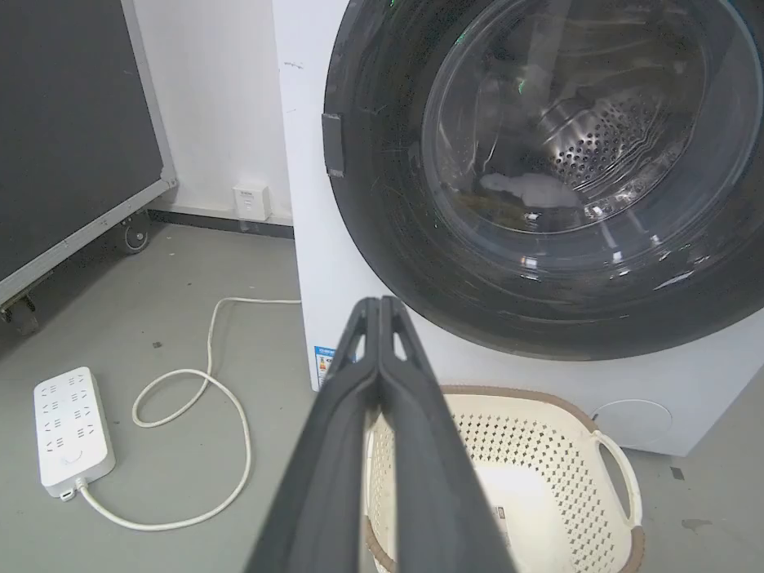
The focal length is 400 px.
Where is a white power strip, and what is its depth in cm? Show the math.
Pixel: (77, 458)
Edges: (38, 442), (105, 426)
Apparent size = sqrt((105 - 38)**2 + (442 - 426)**2) = 69 px
True size ~ 10.2 cm
Depth = focal length * true size / apparent size = 400 * 10.2 / 69 = 59.1 cm
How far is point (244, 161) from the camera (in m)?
1.112
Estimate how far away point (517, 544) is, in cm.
52.4
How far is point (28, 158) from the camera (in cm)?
73.2
